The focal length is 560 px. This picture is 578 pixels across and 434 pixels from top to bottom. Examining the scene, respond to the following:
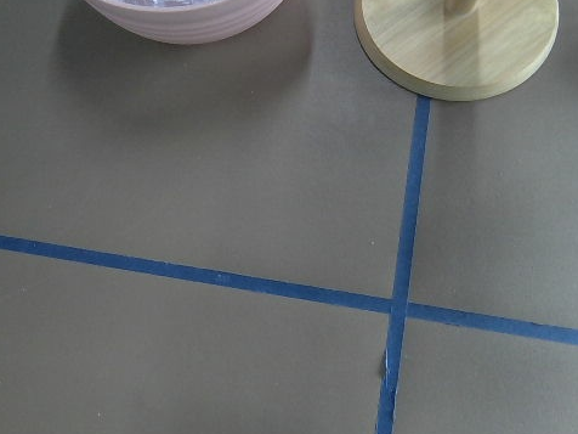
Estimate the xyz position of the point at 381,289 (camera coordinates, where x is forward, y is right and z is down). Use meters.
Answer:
(0.380, 0.062, 0.049)

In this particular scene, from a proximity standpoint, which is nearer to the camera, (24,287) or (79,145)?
(24,287)

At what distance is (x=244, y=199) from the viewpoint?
0.401 m

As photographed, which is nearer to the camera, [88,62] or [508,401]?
[508,401]

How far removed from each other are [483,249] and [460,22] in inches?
6.69

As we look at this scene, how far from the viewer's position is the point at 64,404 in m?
0.363

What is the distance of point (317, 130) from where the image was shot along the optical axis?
415mm

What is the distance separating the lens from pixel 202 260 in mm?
389

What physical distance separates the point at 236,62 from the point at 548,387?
313 mm

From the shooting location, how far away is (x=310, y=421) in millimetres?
357

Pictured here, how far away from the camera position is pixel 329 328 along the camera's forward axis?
37.4cm

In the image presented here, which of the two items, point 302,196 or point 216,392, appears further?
point 302,196

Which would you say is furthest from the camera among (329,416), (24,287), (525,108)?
(525,108)

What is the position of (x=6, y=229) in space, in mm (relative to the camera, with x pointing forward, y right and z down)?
(399, -205, 9)

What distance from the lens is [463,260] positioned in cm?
38.5

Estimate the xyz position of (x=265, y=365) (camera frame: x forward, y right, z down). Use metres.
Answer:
(0.368, -0.016, 0.098)

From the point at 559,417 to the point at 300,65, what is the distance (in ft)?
0.978

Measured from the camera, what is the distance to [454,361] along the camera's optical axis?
1.201 ft

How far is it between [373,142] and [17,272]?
0.271 m

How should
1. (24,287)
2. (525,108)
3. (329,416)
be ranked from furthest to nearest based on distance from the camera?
(525,108) > (24,287) > (329,416)

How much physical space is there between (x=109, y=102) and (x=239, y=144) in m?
0.107

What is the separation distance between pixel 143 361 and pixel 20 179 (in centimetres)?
16.7

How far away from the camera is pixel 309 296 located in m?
0.380
